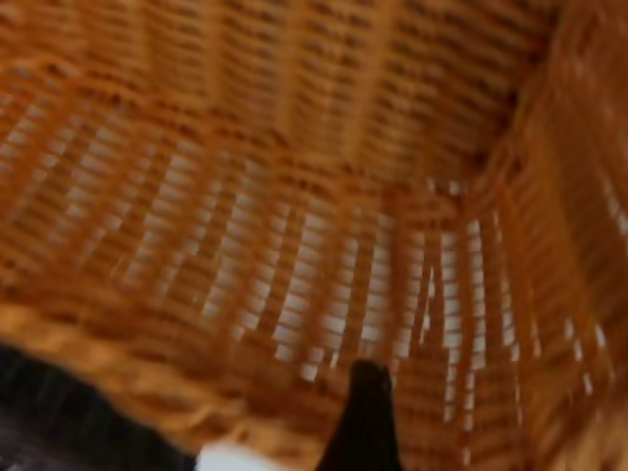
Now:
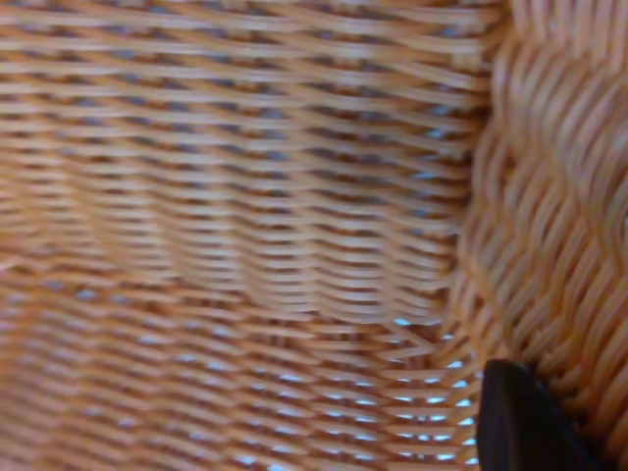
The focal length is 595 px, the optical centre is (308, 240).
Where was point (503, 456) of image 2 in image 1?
on the gripper
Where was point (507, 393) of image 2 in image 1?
on the gripper
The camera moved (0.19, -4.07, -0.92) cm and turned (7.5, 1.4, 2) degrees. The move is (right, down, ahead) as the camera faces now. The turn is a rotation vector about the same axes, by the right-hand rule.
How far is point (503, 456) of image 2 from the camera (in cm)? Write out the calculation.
Match in image 1: it moves with the camera, so can't triangulate
Depth by eye ≈ 9.0 cm
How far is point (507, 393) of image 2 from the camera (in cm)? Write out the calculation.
Match in image 1: it moves with the camera, so can't triangulate
Depth by eye ≈ 10.7 cm
